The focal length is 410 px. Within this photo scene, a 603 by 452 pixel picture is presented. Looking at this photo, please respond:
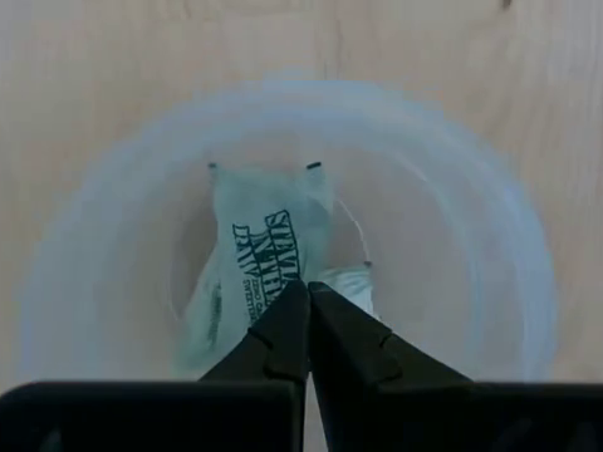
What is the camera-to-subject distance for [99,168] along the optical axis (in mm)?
112

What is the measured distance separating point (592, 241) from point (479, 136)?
0.197 feet

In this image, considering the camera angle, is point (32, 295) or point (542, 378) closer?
point (32, 295)

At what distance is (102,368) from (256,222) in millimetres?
70

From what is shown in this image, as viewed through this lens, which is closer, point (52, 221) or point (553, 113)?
point (52, 221)

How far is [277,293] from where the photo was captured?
0.116 metres

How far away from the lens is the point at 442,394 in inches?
1.62

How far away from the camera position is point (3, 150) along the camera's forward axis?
0.106m

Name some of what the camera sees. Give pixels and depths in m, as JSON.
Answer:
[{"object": "green-and-white packet", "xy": [269, 245], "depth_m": 0.117}]

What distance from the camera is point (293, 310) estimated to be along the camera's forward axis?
0.086 m

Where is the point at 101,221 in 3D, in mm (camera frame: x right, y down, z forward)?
(-59, -1, 115)

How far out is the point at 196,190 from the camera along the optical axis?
119mm

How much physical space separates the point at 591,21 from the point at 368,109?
0.249 feet

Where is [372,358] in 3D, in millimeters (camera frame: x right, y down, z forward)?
(11, 21, 66)

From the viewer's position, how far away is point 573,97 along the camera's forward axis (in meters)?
0.139

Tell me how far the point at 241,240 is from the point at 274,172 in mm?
23

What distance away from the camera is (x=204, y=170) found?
119 mm

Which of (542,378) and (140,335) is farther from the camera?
(542,378)
